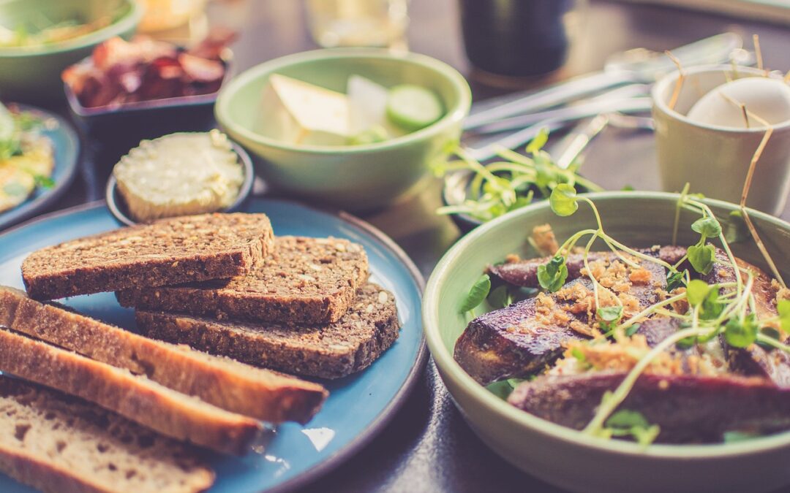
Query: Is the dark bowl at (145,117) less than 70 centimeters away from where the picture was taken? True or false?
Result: true
